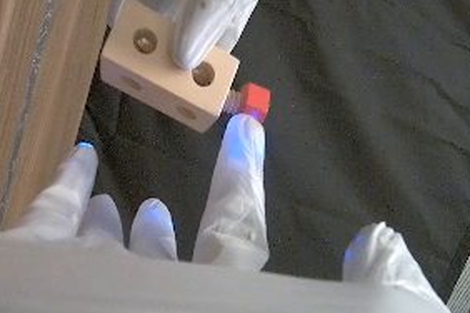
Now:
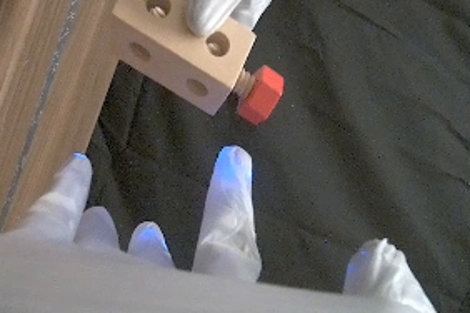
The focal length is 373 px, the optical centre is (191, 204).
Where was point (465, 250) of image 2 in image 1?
[455, 213]
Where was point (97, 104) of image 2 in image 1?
[83, 91]
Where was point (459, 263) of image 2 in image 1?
[449, 226]
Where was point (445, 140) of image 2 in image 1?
[436, 105]
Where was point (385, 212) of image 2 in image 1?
[377, 180]
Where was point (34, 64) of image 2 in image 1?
[15, 70]
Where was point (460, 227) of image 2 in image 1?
[451, 190]
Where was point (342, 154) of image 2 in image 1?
[333, 125]
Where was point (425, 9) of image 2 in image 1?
out of view
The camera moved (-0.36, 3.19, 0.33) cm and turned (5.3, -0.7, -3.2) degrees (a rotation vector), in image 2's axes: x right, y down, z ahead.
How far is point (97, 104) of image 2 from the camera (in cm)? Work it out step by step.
Same point in image 1: (83, 91)
Lens distortion: small, but non-square pixels can throw off triangulation
Depth: about 61.1 cm
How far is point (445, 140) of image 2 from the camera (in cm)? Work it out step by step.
Same point in image 1: (436, 105)
Lens distortion: small, but non-square pixels can throw off triangulation
Depth: about 71.1 cm
